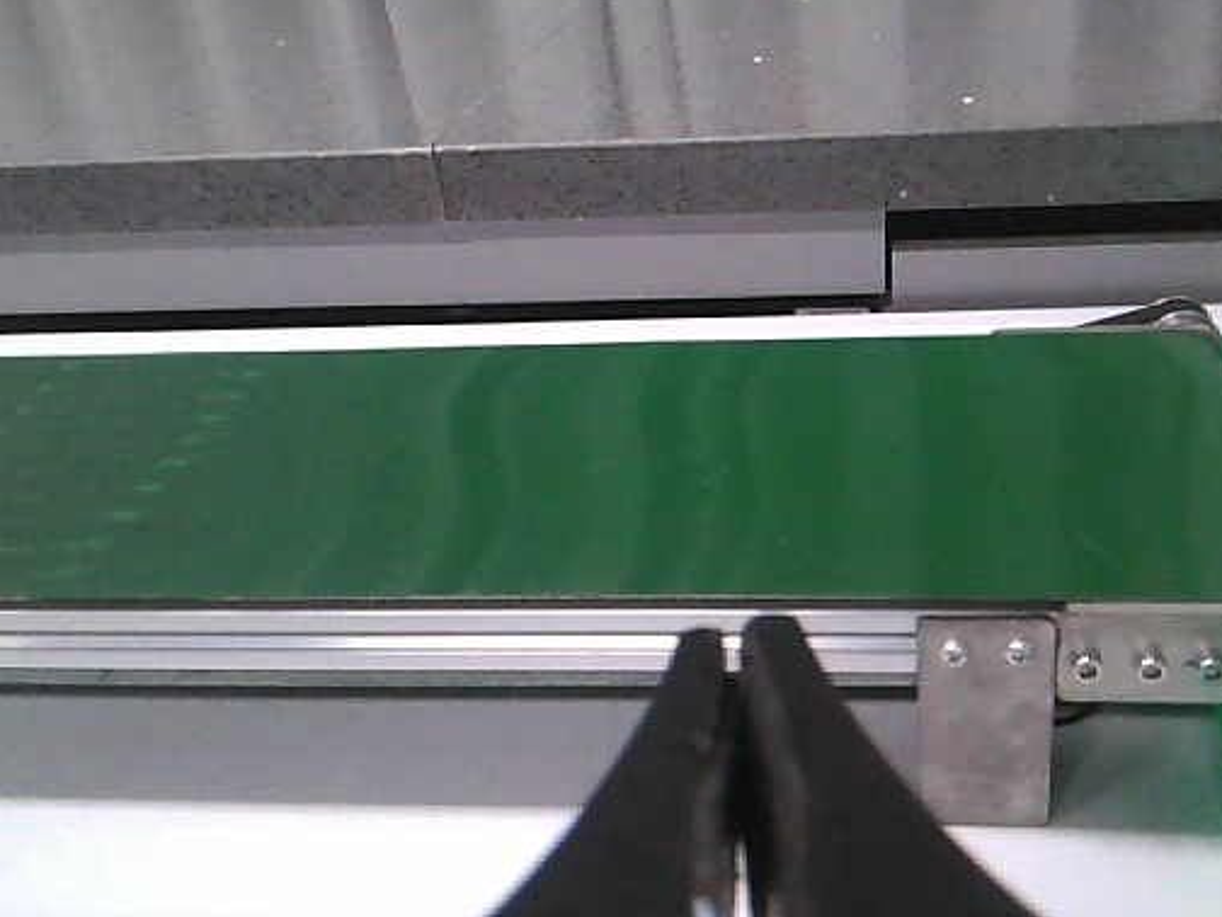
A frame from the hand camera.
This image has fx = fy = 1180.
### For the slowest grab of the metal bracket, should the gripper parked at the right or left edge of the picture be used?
Left.

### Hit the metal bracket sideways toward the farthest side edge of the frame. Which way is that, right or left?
Left.

